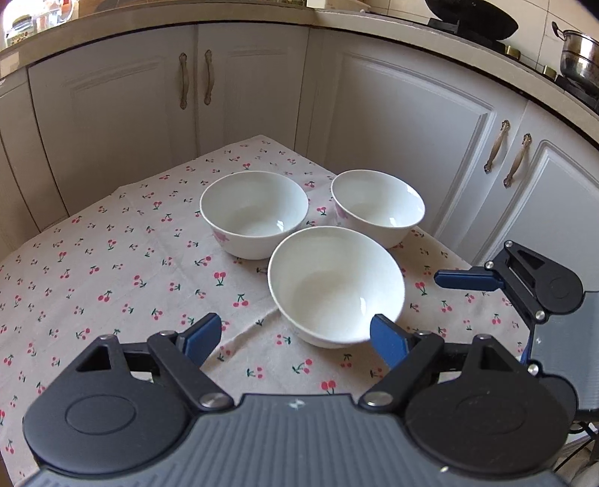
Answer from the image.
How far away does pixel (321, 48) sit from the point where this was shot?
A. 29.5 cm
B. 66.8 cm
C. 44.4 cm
B
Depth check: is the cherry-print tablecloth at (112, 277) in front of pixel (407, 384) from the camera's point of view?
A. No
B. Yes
A
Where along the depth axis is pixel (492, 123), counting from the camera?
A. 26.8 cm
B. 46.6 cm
B
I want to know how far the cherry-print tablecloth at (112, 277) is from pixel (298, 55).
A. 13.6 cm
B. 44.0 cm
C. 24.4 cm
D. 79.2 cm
D
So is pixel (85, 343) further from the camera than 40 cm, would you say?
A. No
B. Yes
A
